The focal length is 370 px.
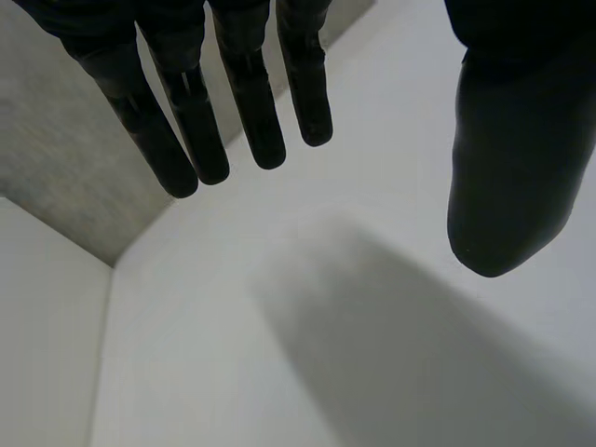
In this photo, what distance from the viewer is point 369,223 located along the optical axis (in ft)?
0.859

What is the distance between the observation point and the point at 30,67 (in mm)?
533

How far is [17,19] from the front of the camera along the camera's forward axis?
510mm

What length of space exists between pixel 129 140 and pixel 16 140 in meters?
0.160

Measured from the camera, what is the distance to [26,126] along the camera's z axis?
0.554 metres

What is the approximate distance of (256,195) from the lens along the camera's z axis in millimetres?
437

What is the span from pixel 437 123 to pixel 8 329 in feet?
1.485

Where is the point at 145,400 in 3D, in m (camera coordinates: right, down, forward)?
(-0.129, 0.146, 0.304)

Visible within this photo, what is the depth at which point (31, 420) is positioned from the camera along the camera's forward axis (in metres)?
0.310

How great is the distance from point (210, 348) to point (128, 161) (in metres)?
0.453

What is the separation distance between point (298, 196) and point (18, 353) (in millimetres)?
314

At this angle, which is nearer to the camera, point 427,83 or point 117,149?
point 427,83

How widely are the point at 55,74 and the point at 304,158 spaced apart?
422 millimetres

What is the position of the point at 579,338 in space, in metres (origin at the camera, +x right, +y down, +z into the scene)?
(0.105, 0.042, 0.136)

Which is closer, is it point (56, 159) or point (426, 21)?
point (426, 21)

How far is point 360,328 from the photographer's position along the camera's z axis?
20.2 centimetres

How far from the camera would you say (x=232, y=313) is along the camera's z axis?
300mm

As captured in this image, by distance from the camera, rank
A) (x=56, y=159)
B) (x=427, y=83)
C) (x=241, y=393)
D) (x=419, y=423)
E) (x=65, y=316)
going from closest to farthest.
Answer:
(x=419, y=423) → (x=241, y=393) → (x=427, y=83) → (x=65, y=316) → (x=56, y=159)

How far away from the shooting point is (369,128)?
36.4cm

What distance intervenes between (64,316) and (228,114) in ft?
1.351

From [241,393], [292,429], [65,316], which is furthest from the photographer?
[65,316]

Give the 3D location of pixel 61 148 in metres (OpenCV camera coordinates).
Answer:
(-0.380, -0.125, 0.581)

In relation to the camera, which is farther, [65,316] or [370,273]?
[65,316]
